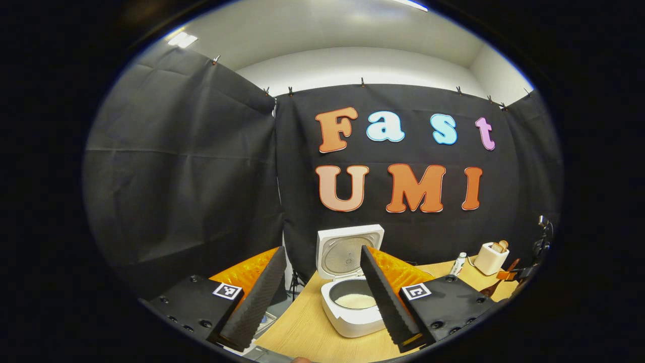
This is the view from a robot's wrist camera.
3D distance between the point at x=335, y=64 and the point at x=303, y=223:
151.1 centimetres.
3D distance between the point at x=398, y=214 and the point at x=415, y=169:
31.4 centimetres.
depth to the point at x=325, y=245:
44.2 centimetres.
distance camera to the point at x=319, y=167:
102.9 centimetres.
the point at x=303, y=223 z-depth:
108.7 centimetres.
the point at x=398, y=214 camera range:
85.1 centimetres.
